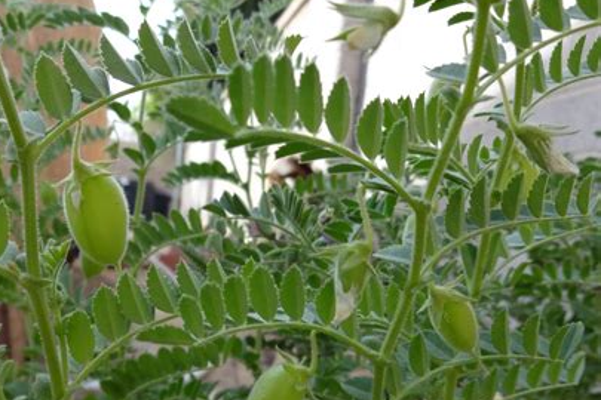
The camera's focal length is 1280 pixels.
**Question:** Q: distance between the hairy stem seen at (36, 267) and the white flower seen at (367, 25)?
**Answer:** approximately 94 mm

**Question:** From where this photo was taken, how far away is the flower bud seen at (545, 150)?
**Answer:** approximately 296 mm

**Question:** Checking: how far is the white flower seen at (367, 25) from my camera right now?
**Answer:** approximately 282 mm

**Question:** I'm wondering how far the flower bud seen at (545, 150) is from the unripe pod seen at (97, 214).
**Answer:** approximately 106 mm

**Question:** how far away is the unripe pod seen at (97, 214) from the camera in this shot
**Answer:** approximately 305 mm

